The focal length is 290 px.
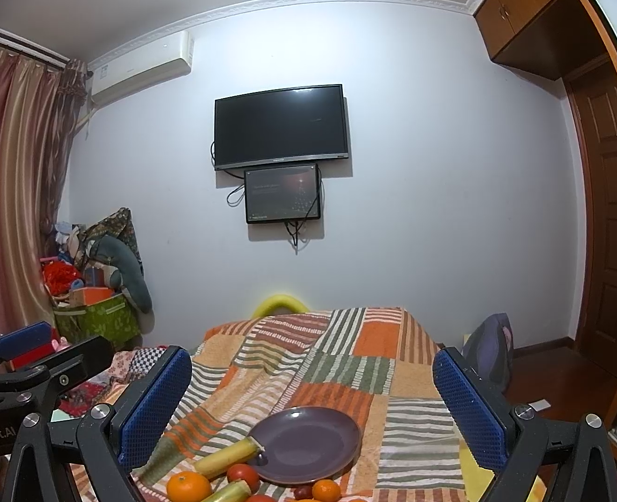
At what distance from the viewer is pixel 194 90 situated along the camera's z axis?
59.13 inches

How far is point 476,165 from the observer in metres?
1.411

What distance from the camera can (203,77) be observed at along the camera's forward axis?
149.1 cm

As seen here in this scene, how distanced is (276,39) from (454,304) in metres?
1.927

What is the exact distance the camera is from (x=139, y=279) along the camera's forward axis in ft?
5.025

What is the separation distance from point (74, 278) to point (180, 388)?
1830 mm

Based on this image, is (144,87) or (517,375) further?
(144,87)

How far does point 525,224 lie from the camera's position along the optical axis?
1410 millimetres

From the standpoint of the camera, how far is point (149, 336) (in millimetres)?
1656

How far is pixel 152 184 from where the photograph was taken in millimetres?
1567

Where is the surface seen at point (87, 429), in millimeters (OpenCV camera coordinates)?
(-65, 50, 53)

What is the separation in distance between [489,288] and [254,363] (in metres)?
1.457

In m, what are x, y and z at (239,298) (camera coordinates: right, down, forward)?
(-0.394, 0.263, 1.585)

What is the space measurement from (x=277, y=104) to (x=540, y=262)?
6.092 feet

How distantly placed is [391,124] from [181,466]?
164.9 centimetres

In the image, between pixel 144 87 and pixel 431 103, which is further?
pixel 144 87

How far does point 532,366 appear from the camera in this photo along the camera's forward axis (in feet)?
4.376

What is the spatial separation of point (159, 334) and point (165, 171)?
3.391 ft

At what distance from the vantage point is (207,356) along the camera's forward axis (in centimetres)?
70.0

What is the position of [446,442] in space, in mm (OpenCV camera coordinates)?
(215, 292, 334)
